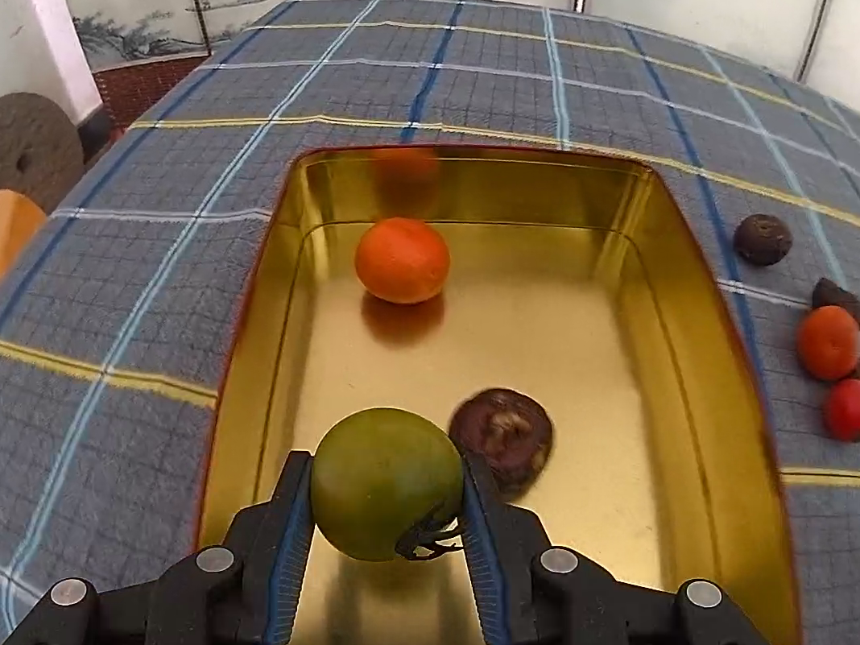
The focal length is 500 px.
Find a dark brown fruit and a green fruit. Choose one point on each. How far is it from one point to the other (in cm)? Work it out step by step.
Dark brown fruit: pixel (500, 425), depth ~ 15.7 cm
Green fruit: pixel (383, 469), depth ~ 10.5 cm
Offset across the image ~ 3.8 cm
Depth offset = 15.7 - 10.5 = 5.2 cm
Total distance = sqrt(offset across the image**2 + depth offset**2) = sqrt(3.8**2 + 5.2**2) = 6.4 cm
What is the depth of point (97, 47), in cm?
118.3
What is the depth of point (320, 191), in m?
0.230
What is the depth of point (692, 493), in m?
0.163
